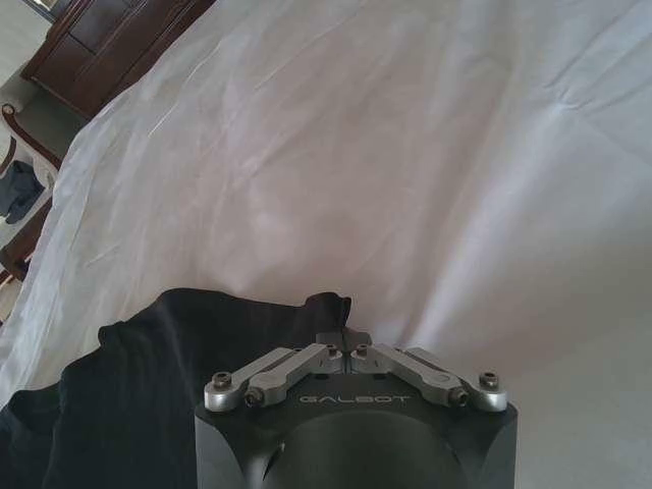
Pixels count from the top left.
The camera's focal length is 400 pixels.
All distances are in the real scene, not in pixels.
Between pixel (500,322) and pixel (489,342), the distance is 1.2 cm.
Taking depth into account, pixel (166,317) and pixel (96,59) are 267.8 cm apart.
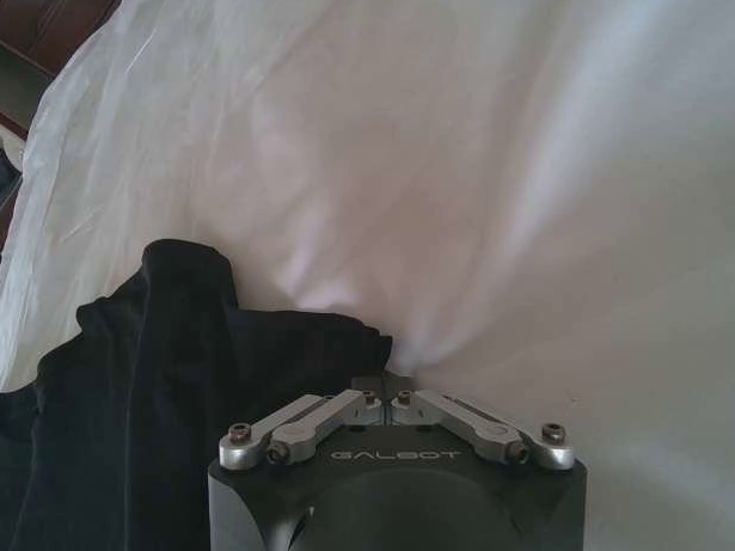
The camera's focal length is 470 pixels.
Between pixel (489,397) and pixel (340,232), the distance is 12.5 cm.
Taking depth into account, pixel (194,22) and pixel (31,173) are 65.0 cm apart.
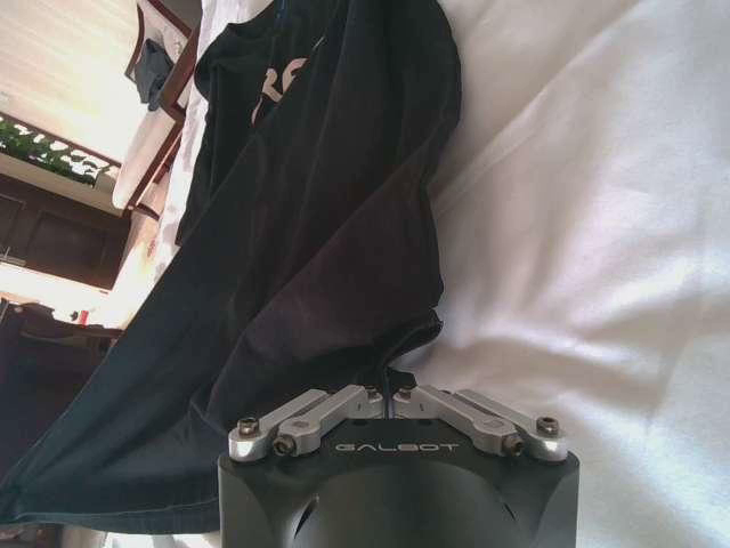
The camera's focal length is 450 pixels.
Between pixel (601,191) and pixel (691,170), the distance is 3.1 cm.
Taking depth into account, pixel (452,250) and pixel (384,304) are 4.8 cm apart.
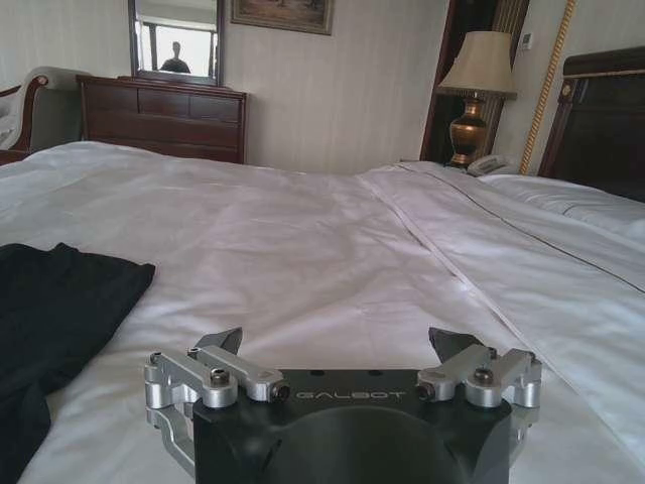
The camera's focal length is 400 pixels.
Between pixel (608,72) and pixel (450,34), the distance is 193.5 cm.
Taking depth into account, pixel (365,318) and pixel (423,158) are 323.6 cm apart.
